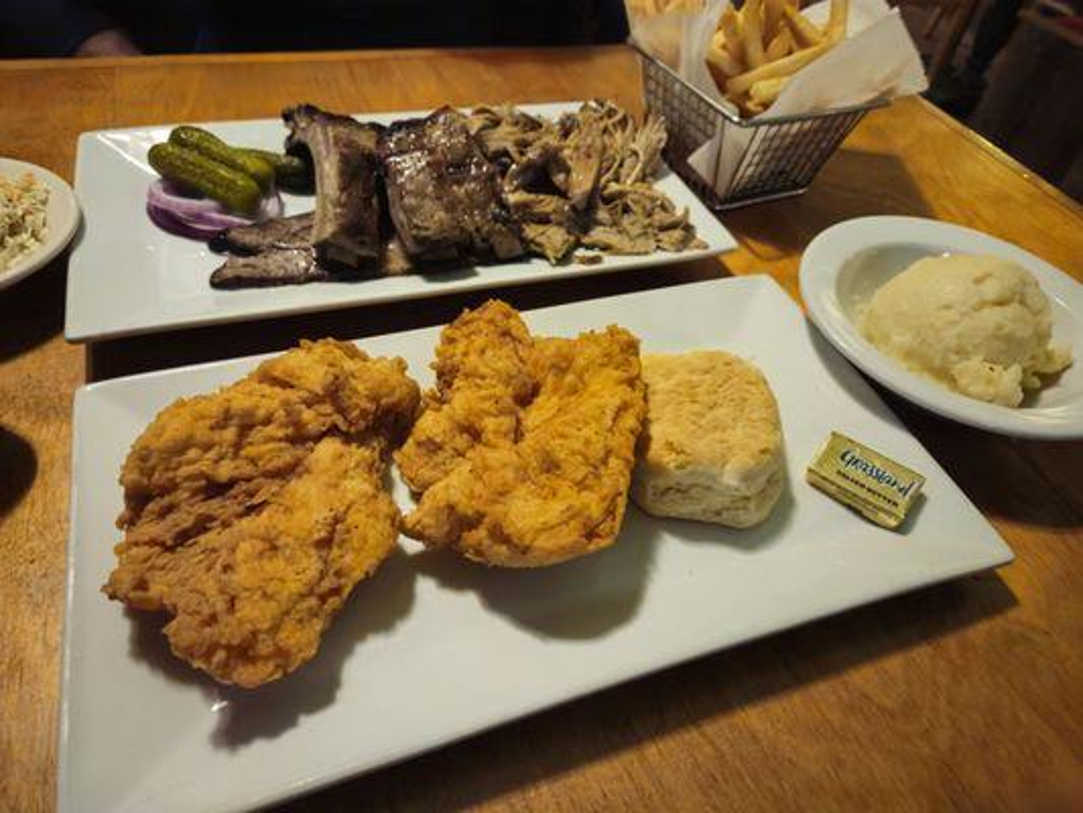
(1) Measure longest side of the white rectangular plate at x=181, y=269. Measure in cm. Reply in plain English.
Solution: Somewhere around 30.8 centimetres.
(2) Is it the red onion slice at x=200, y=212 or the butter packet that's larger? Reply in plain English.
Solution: It'd be the red onion slice.
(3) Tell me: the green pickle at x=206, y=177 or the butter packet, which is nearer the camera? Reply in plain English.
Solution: It looks like the butter packet is nearer.
